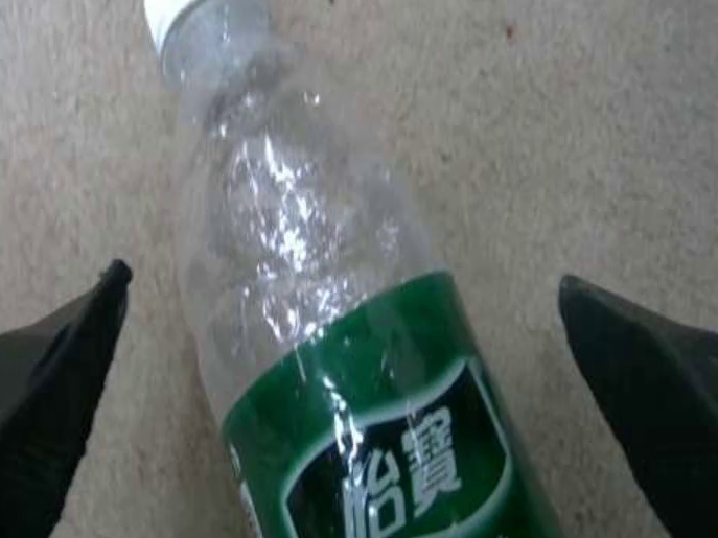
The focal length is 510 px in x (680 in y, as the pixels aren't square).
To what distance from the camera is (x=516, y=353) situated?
16.1 centimetres

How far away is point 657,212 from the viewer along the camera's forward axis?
0.523ft

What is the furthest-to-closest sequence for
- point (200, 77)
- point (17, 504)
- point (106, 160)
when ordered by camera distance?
point (106, 160) → point (200, 77) → point (17, 504)

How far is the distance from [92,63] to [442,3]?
0.12 metres

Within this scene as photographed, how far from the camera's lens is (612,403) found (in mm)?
108

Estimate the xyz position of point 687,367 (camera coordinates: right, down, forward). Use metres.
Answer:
(0.054, 0.012, 0.089)

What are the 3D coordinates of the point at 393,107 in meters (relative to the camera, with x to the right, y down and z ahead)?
(0.011, -0.039, 0.170)

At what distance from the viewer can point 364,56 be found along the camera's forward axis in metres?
0.17

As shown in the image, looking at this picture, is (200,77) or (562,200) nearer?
(200,77)

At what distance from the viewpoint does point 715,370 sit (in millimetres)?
89

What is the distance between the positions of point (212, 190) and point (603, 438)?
0.408 feet

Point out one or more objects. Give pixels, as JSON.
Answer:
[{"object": "clear bottle", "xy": [338, 343]}]

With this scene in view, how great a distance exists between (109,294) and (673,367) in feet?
0.35

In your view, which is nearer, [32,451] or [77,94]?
[32,451]

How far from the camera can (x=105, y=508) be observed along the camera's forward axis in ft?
0.45

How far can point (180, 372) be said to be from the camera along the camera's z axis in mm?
146

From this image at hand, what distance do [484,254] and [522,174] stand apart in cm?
2.2

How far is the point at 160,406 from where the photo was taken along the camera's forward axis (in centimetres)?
14.4
